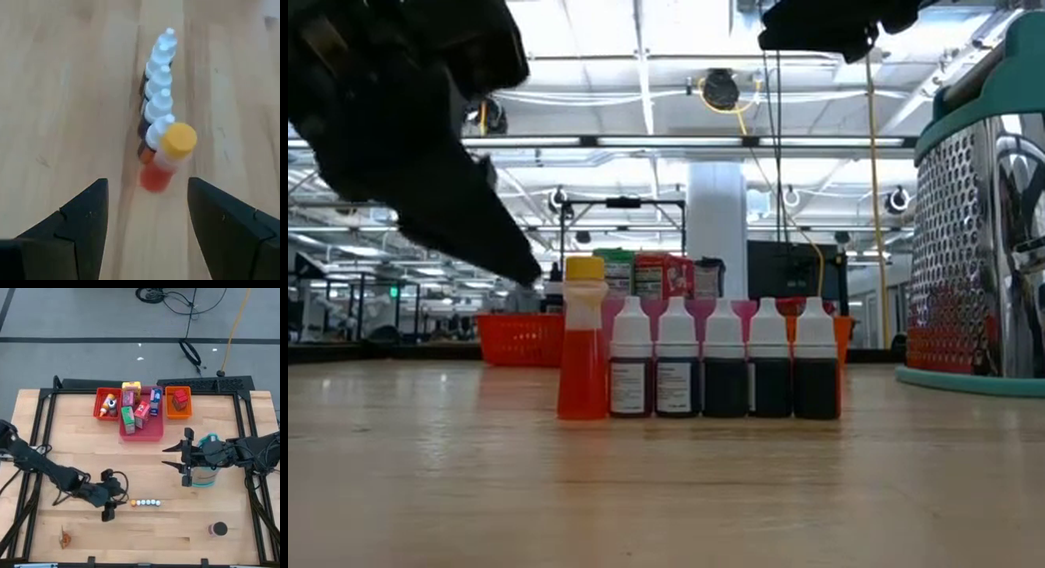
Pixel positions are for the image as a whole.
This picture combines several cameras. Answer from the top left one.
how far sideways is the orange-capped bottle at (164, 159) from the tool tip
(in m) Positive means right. +0.011
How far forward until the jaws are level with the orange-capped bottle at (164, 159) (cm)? 2.5
